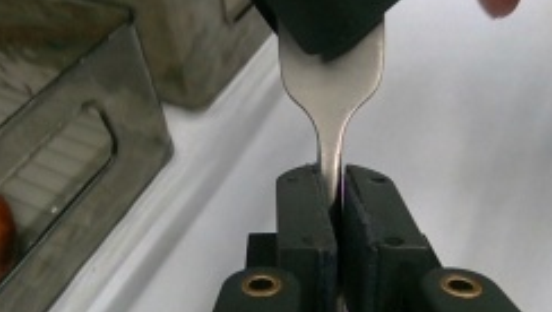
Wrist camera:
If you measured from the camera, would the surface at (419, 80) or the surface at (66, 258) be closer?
surface at (66, 258)

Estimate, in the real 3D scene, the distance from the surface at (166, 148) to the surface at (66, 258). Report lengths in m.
0.067

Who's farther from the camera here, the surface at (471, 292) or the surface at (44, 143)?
surface at (44, 143)

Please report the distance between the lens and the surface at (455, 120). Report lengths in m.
0.246

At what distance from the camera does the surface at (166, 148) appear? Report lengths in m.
0.232

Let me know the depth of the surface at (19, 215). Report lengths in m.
0.221

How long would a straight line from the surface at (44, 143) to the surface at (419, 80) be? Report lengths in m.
0.189

